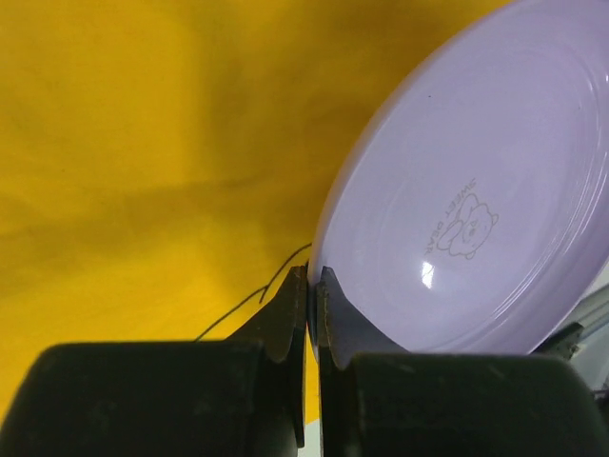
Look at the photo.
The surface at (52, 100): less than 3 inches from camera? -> no
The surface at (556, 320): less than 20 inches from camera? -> yes
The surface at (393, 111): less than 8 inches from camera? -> yes
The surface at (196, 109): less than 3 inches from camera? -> no
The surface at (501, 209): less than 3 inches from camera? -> no
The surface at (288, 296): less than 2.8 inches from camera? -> no
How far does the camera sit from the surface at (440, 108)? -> 5.2 inches
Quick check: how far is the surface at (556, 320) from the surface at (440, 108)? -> 6.4 inches
